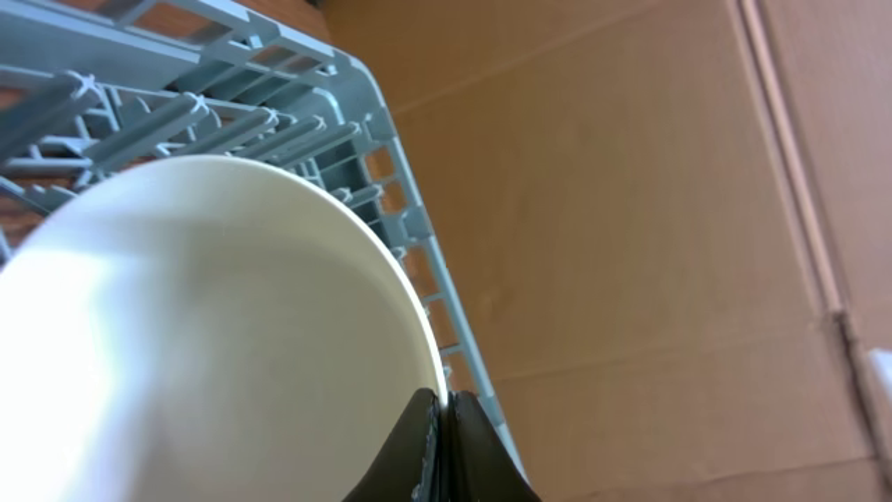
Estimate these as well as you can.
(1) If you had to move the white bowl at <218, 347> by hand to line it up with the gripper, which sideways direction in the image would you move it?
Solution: Right.
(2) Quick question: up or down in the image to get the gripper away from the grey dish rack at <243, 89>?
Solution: Down.
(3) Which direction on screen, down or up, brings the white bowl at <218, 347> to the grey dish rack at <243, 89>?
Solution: Up.
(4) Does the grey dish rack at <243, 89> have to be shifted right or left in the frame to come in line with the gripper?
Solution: Right.
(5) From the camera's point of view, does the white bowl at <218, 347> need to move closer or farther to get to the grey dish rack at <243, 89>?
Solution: Farther.
